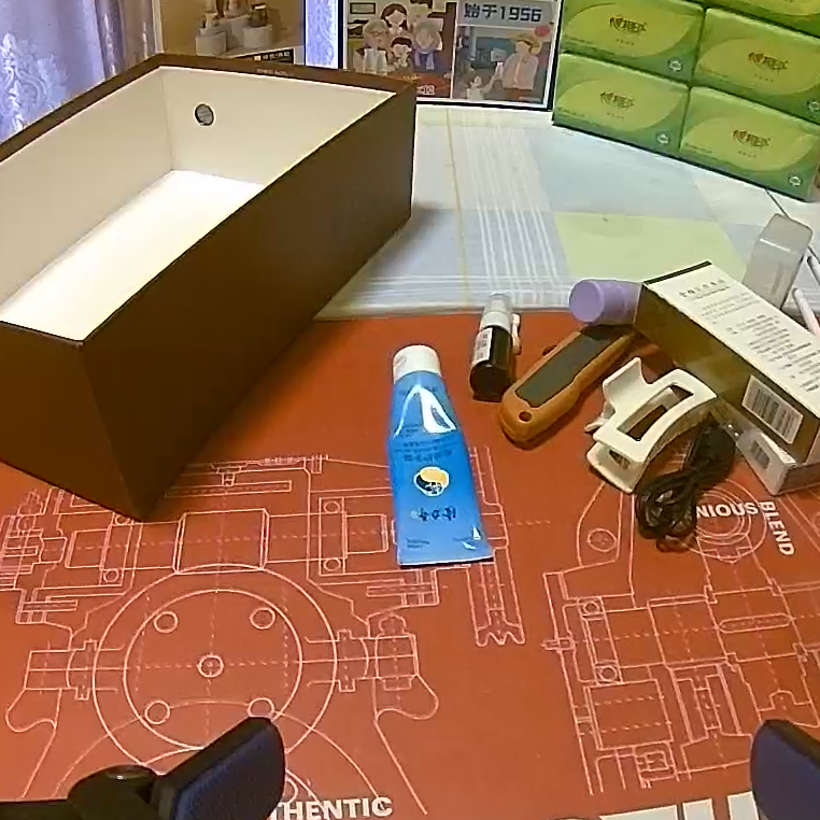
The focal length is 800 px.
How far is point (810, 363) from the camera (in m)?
0.422
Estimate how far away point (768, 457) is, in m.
0.436
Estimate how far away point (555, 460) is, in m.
0.441
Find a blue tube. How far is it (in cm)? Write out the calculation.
Location: (433, 454)
Edge pixels: (388, 459), (468, 451)
Apparent span = √((468 − 388)² + (459 − 451)²) = 80 px
Actual span ≈ 4.3 cm
Depth = focal length × actual span ÷ apparent span = 800 × 4.3 ÷ 80 = 43.0 cm
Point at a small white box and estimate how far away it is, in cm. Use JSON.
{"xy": [228, 2], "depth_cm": 54.8}
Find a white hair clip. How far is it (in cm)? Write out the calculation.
Location: (648, 427)
Edge pixels: (604, 382), (666, 446)
Apparent span = √((666 − 604)² + (446 − 382)²) = 89 px
Actual span ≈ 5.0 cm
Depth = focal length × actual span ÷ apparent span = 800 × 5.0 ÷ 89 = 44.9 cm
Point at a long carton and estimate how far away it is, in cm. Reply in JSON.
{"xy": [755, 357], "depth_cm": 42.0}
